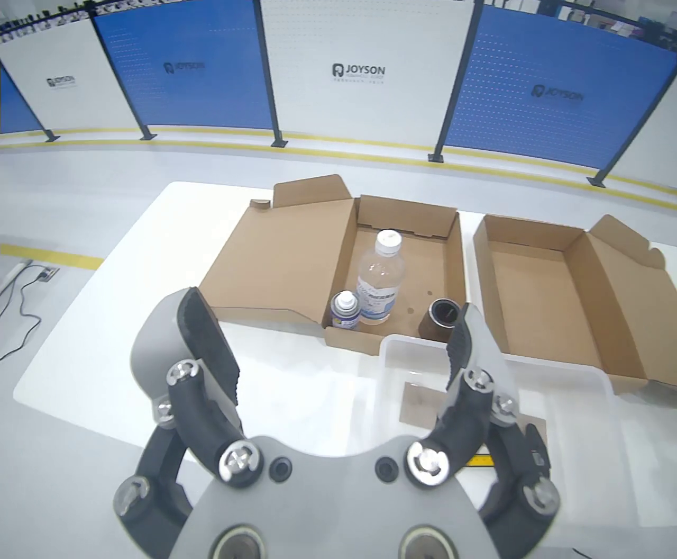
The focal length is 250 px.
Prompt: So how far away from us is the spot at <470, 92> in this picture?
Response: roughly 182.4 centimeters

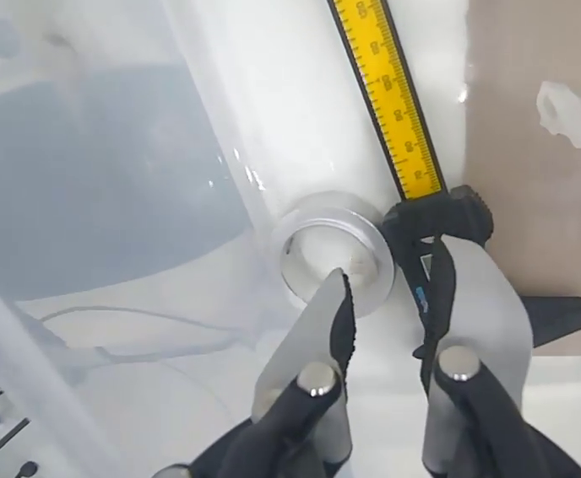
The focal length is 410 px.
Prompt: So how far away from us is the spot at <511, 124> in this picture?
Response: roughly 12.0 centimeters

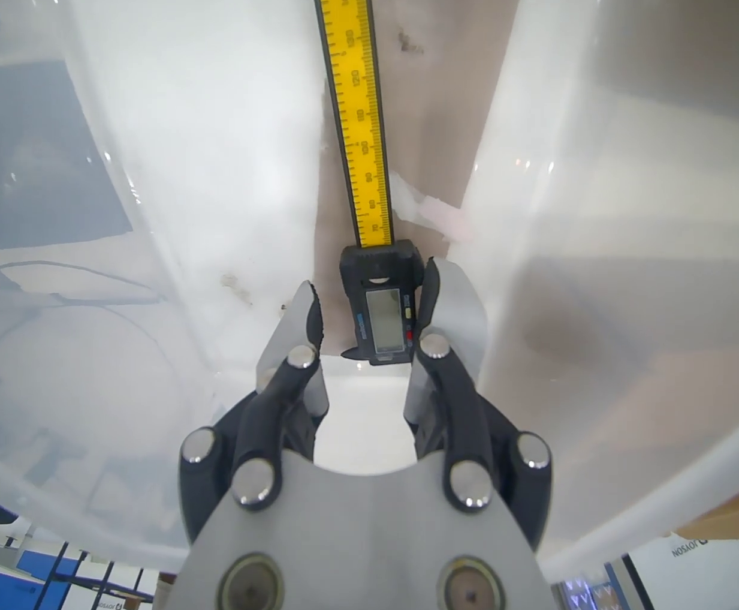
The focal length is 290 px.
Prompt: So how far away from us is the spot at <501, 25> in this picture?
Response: roughly 7.9 centimeters

